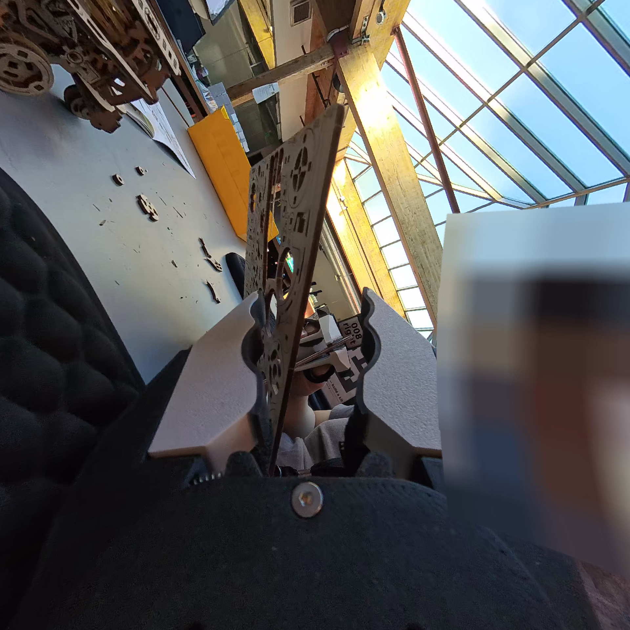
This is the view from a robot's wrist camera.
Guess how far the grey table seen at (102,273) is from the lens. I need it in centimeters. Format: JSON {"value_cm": 13.8}
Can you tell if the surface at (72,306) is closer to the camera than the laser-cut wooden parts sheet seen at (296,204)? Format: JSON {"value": true}
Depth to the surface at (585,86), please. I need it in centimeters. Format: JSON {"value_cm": 358.9}
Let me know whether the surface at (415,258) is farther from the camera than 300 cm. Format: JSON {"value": true}
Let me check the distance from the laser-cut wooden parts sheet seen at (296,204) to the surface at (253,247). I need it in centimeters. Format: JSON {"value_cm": 8.8}
